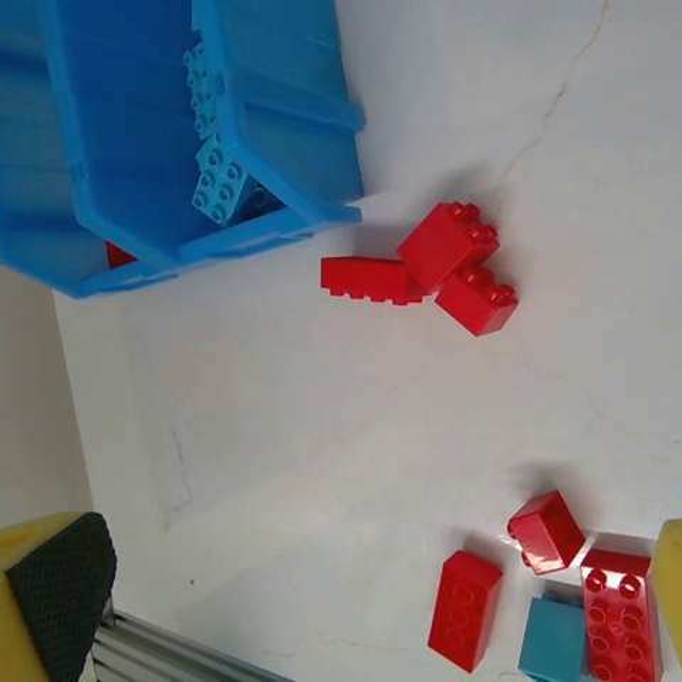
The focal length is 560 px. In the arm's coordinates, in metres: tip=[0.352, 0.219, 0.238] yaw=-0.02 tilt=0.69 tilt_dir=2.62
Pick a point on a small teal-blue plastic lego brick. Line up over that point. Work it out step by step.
Small teal-blue plastic lego brick: pixel (553, 650)
Spot straight below the gripper: (648, 354)
Error right in the image ≈ -0.029 m
Error up in the image ≈ -0.160 m
Image right, in the arm's axes = (cos(yaw), sin(yaw)) = (cos(-0.02), sin(-0.02)) = (1.000, -0.020)
Image up, in the arm's axes = (-sin(yaw), cos(yaw)) = (0.020, 1.000)
Move = error right · image right + error up · image up = -0.029 · (1.000, -0.020) + (-0.160) · (0.020, 1.000) = (-0.032, -0.159) m
New position = tip + move = (0.352, 0.219) + (-0.032, -0.159) = (0.320, 0.060) m
Length of the move = √((-0.032)² + (-0.159)²) = 0.162 m
Already lined up (within 0.02 m)? 0.162 ≥ 0.02, so no
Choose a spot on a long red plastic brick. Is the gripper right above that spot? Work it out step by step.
Long red plastic brick: pixel (471, 581)
Spot straight below the gripper: (648, 354)
Error right in the image ≈ -0.081 m
Error up in the image ≈ -0.143 m
Image right, in the arm's axes = (cos(yaw), sin(yaw)) = (cos(-0.02), sin(-0.02)) = (1.000, -0.020)
Image up, in the arm's axes = (-sin(yaw), cos(yaw)) = (0.020, 1.000)
Move = error right · image right + error up · image up = -0.081 · (1.000, -0.020) + (-0.143) · (0.020, 1.000) = (-0.084, -0.141) m
New position = tip + move = (0.352, 0.219) + (-0.084, -0.141) = (0.268, 0.078) m
Length of the move = √((-0.084)² + (-0.141)²) = 0.164 m
Lined up (within 0.02 m)? 0.164 ≥ 0.02, so no
